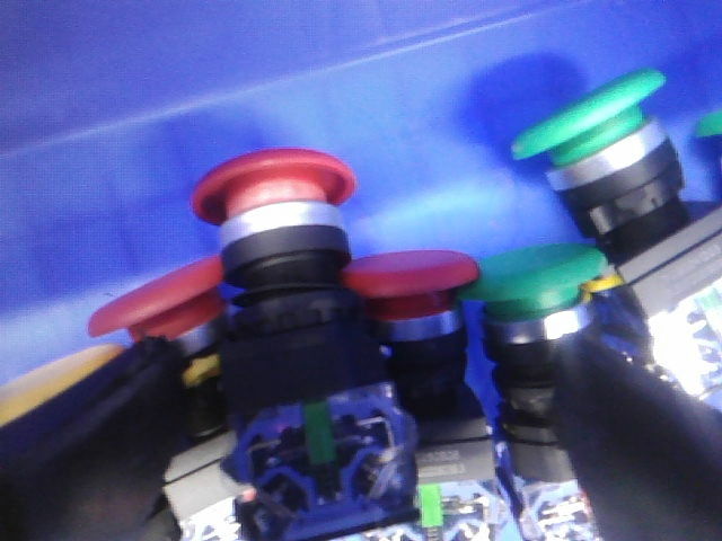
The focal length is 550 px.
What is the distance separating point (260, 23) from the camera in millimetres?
144

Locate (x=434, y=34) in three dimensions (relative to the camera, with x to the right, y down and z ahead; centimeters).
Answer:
(2.1, -6.1, 16.1)

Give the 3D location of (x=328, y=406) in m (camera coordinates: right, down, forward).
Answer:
(-0.006, 0.030, 0.104)

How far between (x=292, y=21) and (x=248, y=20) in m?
0.01

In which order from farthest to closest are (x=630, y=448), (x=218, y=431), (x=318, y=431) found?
(x=218, y=431) → (x=318, y=431) → (x=630, y=448)

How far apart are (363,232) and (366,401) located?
6.6cm

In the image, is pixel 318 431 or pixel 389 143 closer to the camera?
pixel 318 431

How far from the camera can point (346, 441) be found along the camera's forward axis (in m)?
0.10

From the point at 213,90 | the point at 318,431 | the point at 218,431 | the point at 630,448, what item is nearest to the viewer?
the point at 630,448

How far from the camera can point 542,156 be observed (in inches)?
6.51

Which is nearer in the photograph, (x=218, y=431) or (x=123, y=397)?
(x=123, y=397)

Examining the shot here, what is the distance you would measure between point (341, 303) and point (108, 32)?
0.294ft

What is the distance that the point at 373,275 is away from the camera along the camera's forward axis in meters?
0.13

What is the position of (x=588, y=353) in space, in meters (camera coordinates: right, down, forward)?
(0.038, 0.018, 0.092)

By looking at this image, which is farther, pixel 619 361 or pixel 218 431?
pixel 218 431

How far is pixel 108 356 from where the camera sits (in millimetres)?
131

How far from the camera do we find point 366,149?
0.16 m

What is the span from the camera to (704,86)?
16.5 centimetres

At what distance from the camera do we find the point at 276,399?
10.5 centimetres

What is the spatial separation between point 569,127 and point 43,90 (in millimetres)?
134

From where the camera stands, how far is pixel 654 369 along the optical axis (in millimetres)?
142

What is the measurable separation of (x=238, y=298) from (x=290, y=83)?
7.1 centimetres

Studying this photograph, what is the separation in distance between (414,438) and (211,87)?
0.11 meters
